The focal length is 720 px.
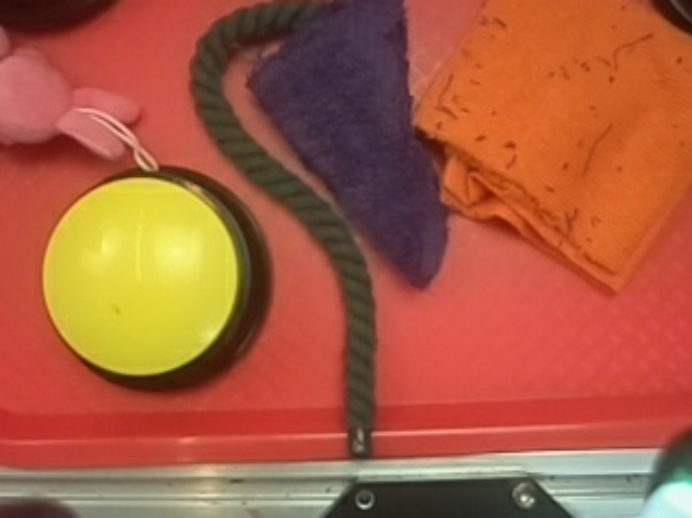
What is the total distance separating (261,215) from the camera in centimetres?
29.0

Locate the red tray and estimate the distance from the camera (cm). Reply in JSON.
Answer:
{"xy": [591, 367], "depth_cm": 27.9}

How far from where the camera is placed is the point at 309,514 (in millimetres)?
283

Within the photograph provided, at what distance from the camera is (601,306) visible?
28.0cm

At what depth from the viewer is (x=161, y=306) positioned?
25.8 cm

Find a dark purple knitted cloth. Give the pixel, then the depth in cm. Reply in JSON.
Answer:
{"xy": [352, 107], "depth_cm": 27.7}

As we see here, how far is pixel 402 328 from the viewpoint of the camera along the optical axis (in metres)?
0.283

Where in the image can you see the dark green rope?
(352,302)

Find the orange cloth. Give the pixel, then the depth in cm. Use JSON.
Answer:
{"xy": [591, 107], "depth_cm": 27.0}

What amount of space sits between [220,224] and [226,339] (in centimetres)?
4.2

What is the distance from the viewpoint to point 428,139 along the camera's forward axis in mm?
279

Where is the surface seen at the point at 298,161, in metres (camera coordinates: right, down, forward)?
(-0.019, -0.039, 0.290)

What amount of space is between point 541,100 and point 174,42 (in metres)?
0.150

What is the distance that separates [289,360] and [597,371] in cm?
12.3

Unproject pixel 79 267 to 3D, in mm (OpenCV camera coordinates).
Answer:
(-96, 3, 259)

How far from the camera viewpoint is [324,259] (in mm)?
288

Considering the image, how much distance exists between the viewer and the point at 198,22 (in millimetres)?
298
